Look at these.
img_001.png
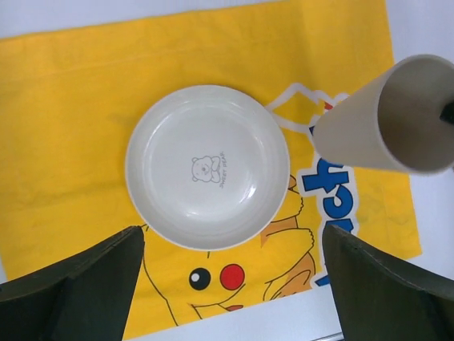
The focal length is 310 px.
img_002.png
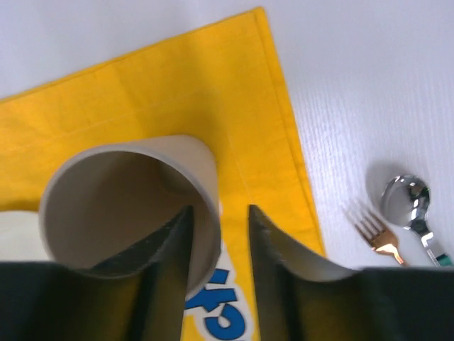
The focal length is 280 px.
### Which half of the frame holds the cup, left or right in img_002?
left

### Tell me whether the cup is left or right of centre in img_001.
right

